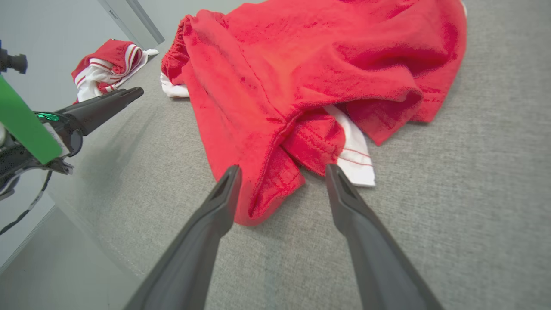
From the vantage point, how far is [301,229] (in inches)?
4.84

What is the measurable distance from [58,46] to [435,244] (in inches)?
46.91

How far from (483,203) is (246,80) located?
0.489ft

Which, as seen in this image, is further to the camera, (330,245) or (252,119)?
(252,119)

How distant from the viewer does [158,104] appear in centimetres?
28.1

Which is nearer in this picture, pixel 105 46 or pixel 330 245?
pixel 330 245

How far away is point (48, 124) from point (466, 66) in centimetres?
33.3

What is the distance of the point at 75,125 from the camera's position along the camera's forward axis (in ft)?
0.653

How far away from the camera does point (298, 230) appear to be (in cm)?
12.3

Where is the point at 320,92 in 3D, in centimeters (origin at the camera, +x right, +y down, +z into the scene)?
(2.5, -3.5, 12.0)

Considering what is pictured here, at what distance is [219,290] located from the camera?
0.419 ft

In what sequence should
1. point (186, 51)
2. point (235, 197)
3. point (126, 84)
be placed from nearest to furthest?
point (235, 197) → point (186, 51) → point (126, 84)

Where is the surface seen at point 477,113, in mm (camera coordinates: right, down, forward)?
(114, -24, 118)

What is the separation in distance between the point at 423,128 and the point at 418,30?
0.186 ft

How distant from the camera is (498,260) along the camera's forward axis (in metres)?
0.084

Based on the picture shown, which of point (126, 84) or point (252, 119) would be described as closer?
point (252, 119)

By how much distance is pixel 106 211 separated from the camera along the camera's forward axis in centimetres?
21.7

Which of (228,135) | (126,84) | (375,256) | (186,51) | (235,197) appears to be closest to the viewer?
(375,256)

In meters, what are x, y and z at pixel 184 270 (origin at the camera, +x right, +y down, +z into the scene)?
(-0.026, 0.033, 0.059)

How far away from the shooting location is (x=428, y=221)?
100 mm

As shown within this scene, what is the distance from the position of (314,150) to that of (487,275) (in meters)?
0.090

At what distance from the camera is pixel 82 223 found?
0.768ft

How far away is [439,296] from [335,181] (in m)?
0.064
